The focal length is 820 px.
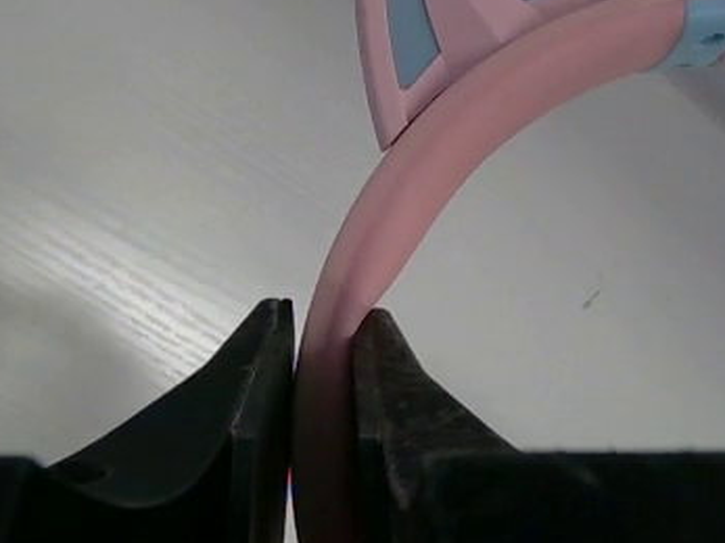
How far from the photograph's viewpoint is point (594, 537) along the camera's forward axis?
0.107ft

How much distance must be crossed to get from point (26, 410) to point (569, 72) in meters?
0.256

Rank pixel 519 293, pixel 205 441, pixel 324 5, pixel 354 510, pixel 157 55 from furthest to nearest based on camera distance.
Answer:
pixel 519 293 > pixel 324 5 > pixel 157 55 > pixel 354 510 > pixel 205 441

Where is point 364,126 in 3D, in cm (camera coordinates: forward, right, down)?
(42.1, 0.1, -7.5)

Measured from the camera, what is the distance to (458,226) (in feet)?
1.469

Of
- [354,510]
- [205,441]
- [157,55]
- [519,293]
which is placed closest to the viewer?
[205,441]

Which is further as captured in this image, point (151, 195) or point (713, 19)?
point (151, 195)

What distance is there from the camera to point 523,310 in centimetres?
46.7

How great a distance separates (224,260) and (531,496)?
13.46 inches

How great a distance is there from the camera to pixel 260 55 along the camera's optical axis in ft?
1.286

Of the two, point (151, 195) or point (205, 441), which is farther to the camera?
point (151, 195)

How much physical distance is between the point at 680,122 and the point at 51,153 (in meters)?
0.435

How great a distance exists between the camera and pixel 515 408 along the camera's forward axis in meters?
0.454

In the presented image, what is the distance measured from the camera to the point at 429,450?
0.084m

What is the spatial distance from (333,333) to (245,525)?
49 mm

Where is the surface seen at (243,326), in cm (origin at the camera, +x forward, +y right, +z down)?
(13.2, -1.9, 0.9)

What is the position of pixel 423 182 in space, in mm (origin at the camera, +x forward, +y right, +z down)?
(133, 10, -15)

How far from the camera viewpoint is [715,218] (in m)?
0.584

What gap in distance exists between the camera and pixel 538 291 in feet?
1.561

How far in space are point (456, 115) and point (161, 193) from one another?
9.69 inches

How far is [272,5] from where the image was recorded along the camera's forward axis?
399 mm

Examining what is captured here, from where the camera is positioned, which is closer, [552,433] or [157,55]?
[157,55]

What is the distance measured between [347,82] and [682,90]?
29.2 cm
